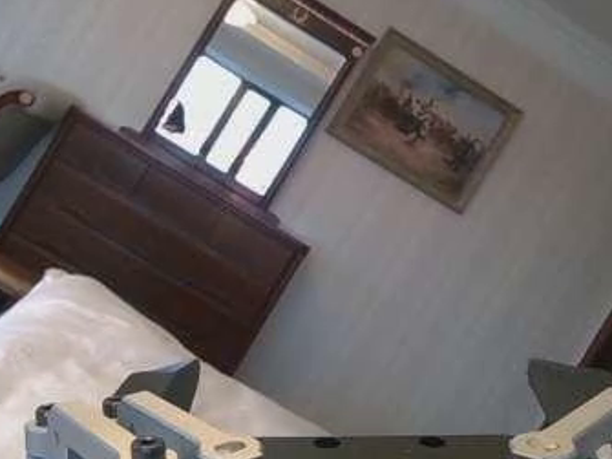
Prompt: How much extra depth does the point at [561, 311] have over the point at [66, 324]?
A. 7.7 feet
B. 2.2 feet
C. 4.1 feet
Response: A

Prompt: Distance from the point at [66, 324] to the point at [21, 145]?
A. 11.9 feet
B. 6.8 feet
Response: B

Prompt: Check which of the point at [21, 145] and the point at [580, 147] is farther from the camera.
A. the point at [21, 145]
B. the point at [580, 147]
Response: B

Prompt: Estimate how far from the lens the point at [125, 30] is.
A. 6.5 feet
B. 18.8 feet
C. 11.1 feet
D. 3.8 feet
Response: C

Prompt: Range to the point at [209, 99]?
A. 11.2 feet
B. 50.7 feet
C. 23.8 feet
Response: A

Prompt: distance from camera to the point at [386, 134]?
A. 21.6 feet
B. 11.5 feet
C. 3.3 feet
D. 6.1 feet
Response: B

